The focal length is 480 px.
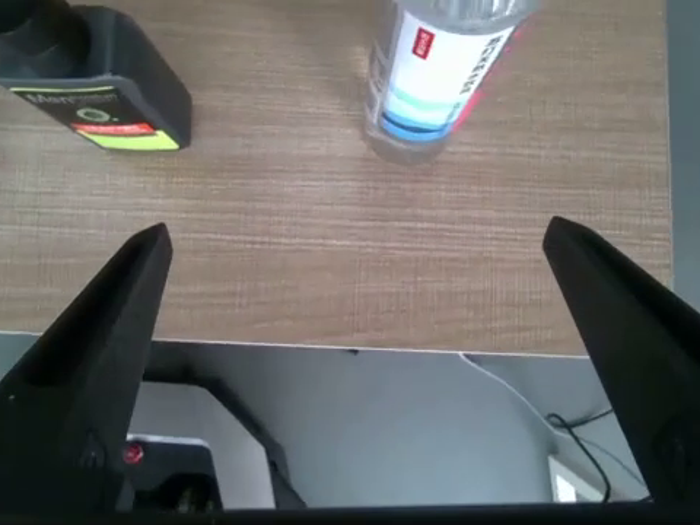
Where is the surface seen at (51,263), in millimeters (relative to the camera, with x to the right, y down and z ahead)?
(-190, 0, 286)

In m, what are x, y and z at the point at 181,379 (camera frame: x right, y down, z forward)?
(-0.360, 0.250, 0.979)

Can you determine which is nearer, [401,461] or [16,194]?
[16,194]

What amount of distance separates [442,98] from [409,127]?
0.039 m

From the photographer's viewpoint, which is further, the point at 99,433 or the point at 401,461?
the point at 401,461

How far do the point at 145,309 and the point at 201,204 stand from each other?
20.3 centimetres

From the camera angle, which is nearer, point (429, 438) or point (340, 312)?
point (340, 312)

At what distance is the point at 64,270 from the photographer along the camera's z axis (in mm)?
286

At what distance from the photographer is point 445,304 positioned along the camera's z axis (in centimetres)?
29.3

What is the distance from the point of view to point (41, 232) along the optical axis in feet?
0.941

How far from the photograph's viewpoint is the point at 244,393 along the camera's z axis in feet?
3.259

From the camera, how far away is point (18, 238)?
0.286 meters

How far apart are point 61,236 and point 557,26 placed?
34.3cm

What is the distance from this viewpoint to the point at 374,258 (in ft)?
0.964

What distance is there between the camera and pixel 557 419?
1013mm

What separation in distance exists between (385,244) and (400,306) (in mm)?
40

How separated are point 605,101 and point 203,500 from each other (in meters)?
0.828

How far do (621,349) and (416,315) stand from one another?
0.654ft

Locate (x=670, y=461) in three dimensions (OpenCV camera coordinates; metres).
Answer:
(0.053, 0.033, 0.082)

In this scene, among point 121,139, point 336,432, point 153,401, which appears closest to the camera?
point 121,139

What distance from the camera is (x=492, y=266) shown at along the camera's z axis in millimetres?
295

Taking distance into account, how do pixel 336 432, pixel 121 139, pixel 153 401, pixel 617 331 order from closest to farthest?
pixel 617 331, pixel 121 139, pixel 153 401, pixel 336 432

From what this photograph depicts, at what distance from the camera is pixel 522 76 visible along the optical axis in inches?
11.95
